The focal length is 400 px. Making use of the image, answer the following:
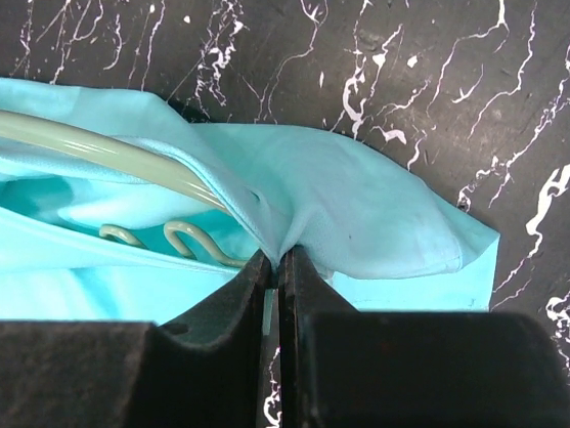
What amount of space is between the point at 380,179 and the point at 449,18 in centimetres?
10.8

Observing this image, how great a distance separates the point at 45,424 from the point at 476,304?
0.980 feet

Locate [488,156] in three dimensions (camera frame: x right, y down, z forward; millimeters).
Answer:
(133, -38, 256)

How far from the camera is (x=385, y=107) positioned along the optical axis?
0.863 ft

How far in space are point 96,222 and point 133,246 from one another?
25mm

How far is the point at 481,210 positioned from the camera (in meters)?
0.266

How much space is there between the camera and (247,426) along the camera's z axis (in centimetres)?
8.8

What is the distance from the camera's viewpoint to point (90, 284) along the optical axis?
0.318 metres

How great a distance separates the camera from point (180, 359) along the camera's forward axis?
0.045 metres

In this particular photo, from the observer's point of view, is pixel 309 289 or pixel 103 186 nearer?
pixel 309 289

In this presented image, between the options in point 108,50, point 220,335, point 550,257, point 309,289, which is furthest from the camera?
point 108,50

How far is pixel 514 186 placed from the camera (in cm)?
25.8

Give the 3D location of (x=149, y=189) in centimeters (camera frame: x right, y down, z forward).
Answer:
(-6.3, -1.1, 19.1)

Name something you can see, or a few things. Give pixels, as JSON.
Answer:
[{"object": "hanger", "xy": [85, 147]}]

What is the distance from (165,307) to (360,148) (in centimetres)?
19.0

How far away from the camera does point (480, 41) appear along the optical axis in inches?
9.47

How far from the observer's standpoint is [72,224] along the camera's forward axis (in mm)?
219

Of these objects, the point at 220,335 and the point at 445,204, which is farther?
the point at 445,204
